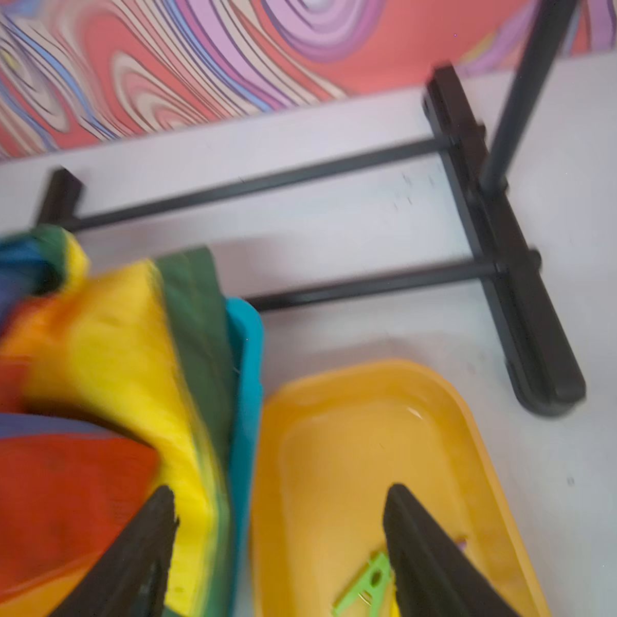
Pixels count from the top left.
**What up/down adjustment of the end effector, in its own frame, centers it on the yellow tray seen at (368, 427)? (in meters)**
0.136 down

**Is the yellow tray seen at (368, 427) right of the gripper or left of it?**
right

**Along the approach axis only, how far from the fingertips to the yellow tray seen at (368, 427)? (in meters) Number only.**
0.166

